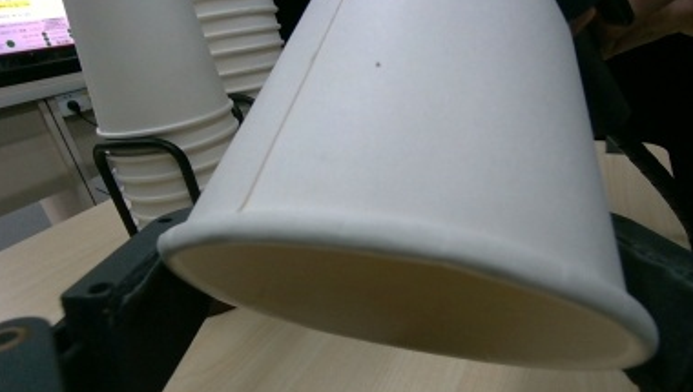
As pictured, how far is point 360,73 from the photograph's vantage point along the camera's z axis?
68 millimetres

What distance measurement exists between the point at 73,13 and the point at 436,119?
0.243 meters

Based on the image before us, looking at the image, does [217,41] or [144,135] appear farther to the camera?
[217,41]

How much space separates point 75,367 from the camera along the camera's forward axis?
2.46 inches

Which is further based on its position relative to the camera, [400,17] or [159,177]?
[159,177]

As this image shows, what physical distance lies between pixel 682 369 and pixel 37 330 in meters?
0.100

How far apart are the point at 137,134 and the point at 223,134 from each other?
4.9 centimetres

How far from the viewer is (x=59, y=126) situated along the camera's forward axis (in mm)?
1365

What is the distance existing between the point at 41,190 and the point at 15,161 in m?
0.122

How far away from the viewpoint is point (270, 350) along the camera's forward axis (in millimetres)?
240

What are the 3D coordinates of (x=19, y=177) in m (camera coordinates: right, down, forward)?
(-1.091, -0.061, 1.314)

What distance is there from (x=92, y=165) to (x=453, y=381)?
1.635 meters

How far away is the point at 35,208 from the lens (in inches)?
64.47

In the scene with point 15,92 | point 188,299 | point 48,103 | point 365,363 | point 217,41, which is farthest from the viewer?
point 48,103

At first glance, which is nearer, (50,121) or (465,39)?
(465,39)

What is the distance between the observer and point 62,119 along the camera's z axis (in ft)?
4.480

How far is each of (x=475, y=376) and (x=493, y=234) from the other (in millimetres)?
187

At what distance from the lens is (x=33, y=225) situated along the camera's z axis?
1.670m

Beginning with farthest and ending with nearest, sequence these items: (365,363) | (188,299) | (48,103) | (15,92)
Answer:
(48,103) > (15,92) > (365,363) > (188,299)

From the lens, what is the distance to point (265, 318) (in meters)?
0.267

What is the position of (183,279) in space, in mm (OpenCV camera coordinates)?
(-32, 17, 78)

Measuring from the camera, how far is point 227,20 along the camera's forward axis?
27.9 centimetres

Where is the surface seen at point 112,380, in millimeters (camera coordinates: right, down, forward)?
(-39, 31, 66)
